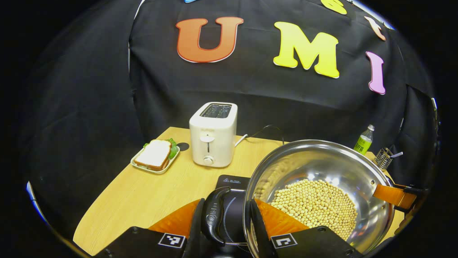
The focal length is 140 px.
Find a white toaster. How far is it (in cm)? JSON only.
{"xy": [213, 120], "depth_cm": 34.5}
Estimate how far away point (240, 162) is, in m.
0.44
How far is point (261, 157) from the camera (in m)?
0.47
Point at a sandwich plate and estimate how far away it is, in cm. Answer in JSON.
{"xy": [138, 166], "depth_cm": 35.8}
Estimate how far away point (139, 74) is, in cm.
51.9
